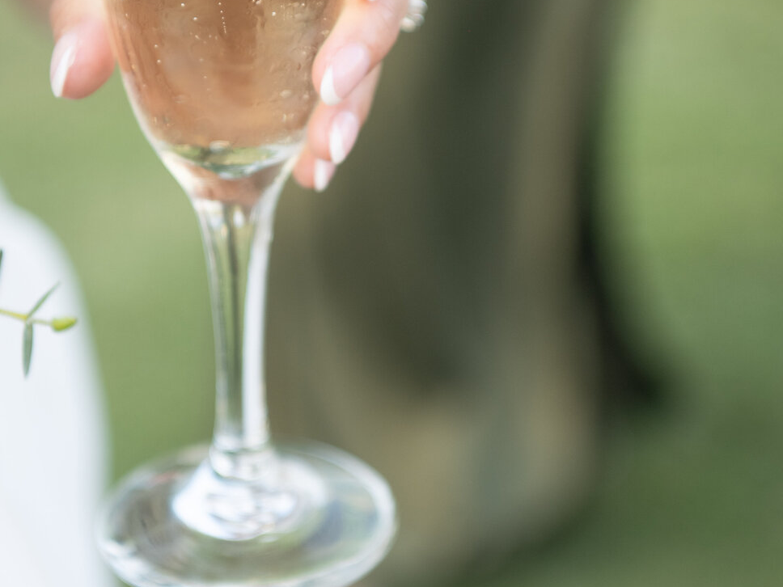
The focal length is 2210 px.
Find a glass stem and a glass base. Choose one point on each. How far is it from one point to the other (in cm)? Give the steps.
Glass stem: pixel (240, 325), depth ≈ 46.6 cm
Glass base: pixel (247, 528), depth ≈ 47.1 cm
Offset across the image ≈ 4.3 cm
Depth offset = 47.1 − 46.6 = 0.5 cm
Straight-line distance = √(offset across the image² + depth offset²) = √(4.3² + 0.5²) = 4.3 cm
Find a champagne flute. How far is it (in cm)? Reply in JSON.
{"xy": [226, 44], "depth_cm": 40.8}
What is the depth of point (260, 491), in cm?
47.8
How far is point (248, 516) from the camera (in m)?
0.47
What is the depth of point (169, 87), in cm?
41.9
